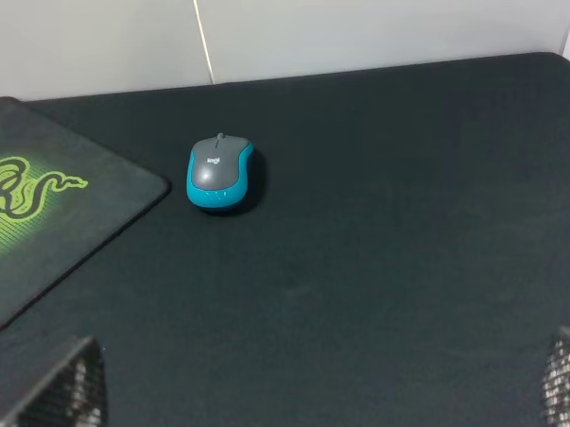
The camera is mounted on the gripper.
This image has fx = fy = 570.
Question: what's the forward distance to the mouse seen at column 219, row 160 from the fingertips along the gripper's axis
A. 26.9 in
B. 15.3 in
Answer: B

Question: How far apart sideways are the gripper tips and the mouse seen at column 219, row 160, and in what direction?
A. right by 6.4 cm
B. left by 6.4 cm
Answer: B

